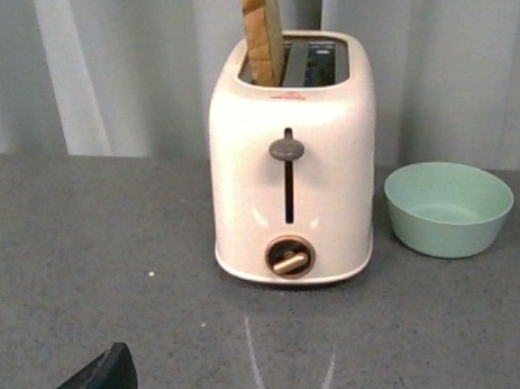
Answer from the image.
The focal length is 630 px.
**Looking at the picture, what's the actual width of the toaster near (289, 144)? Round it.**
12 centimetres

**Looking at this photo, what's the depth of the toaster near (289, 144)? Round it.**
43 centimetres

